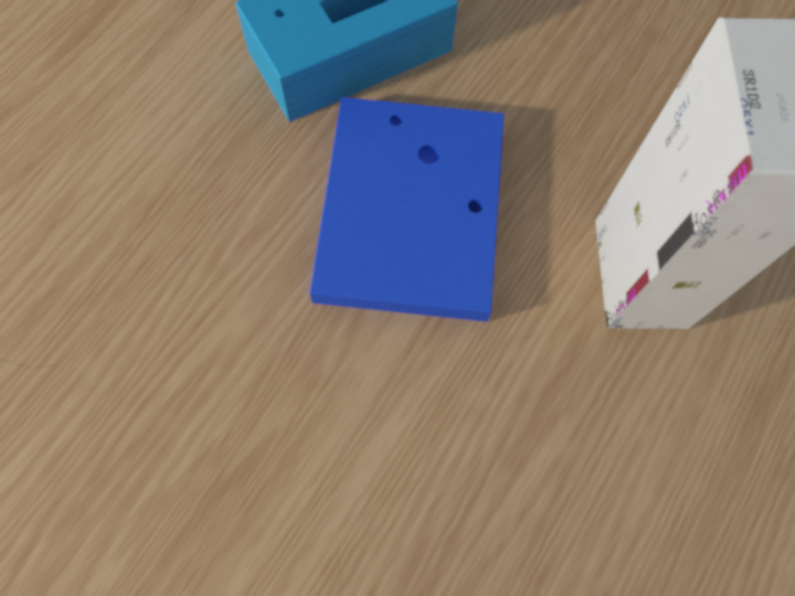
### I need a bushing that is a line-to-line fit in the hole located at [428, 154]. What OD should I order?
0.8 cm.

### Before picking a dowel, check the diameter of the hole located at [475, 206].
0.6 cm.

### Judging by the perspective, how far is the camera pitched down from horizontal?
69 degrees.

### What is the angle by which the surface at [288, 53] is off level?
0 degrees.

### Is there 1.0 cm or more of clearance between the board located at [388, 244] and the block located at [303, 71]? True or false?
False.

